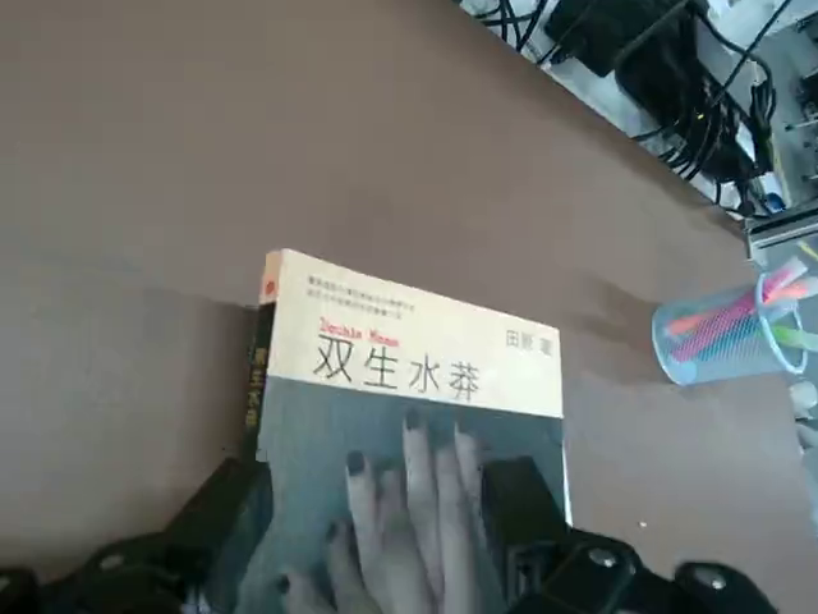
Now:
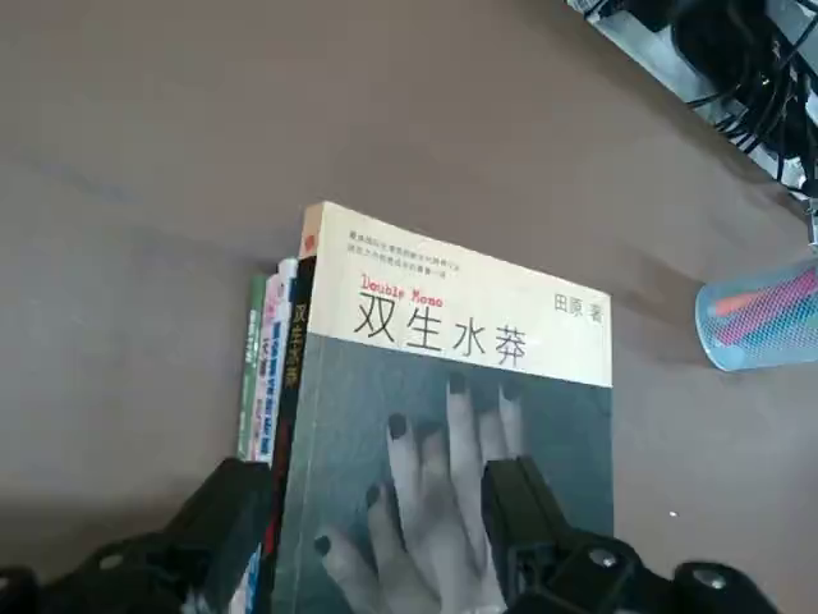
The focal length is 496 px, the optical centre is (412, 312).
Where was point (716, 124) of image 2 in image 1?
[659, 156]
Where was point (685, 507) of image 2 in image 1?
[654, 516]
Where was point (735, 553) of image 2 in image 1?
[700, 554]
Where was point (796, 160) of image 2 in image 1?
[732, 183]
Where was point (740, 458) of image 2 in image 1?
[700, 465]
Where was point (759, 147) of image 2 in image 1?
[699, 174]
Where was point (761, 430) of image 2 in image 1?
[716, 437]
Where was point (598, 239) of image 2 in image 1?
[562, 272]
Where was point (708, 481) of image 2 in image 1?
[673, 490]
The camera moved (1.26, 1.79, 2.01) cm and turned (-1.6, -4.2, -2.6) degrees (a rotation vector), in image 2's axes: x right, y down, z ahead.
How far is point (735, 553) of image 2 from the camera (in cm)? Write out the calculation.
Same point in image 1: (700, 554)
Lens distortion: small
With the camera's turn undone = (700, 554) rotated by (1.6, 4.2, 2.6) degrees = (735, 562)
Parallax in y = 562 - 553 = 9 px, too small to triangulate
Estimated depth ~ 40.0 cm
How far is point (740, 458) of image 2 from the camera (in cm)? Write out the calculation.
Same point in image 1: (700, 465)
Lens distortion: small
With the camera's turn undone = (700, 465) rotated by (1.6, 4.2, 2.6) degrees = (741, 471)
Parallax in y = 471 - 458 = 13 px
Pixels from centre = 471 - 312 = 159 px
Depth = (focal length * move down - pixels from centre * move ahead) / parallax = (496 * 1.79 - 159 * 2.01) / 13 = (887.84 - 319.59) / 13 = 568.25 / 13 = 43.7 cm
